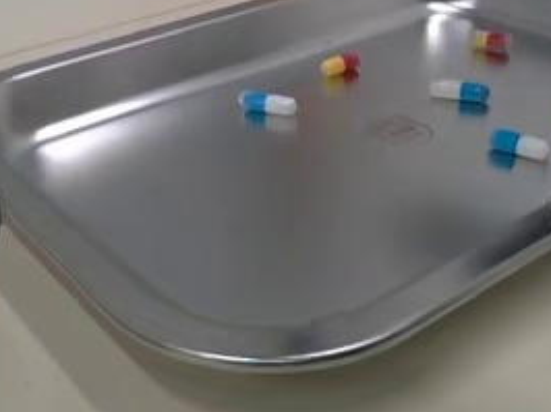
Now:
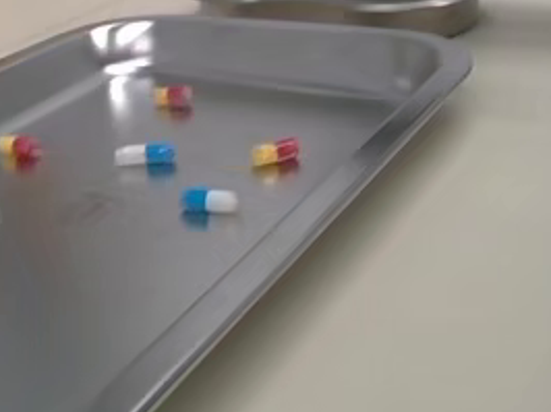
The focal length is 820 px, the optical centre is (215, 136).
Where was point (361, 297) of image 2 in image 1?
out of view
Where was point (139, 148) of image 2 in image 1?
[454, 84]
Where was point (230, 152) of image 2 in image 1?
[547, 104]
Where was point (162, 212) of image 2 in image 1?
[468, 146]
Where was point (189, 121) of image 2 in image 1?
[505, 67]
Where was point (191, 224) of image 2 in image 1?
[497, 163]
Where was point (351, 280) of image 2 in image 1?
out of view
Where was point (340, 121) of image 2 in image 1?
out of view
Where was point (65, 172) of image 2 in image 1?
[378, 93]
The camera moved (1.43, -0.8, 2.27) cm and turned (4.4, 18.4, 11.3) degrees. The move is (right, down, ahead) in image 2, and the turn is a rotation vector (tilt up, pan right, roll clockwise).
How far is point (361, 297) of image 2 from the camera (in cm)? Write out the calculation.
In image 1: out of view, so can't triangulate
Estimated depth ≈ 22.4 cm
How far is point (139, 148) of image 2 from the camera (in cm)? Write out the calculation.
In image 1: (454, 84)
Lens distortion: small
Corrected for the turn = (454, 84) rotated by (-4.4, -18.4, -11.3) degrees = (177, 129)
Disparity in x = 177 - 139 = 38 px
Pixels from centre = 177 - 215 = -38 px
Depth = (focal length × move right - pixels from centre × move ahead) / disparity = (820 × 1.43 - (-38) × 2.27) / 38 = (1172.6 - (-86.26)) / 38 = 1258.86 / 38 = 33.1 cm
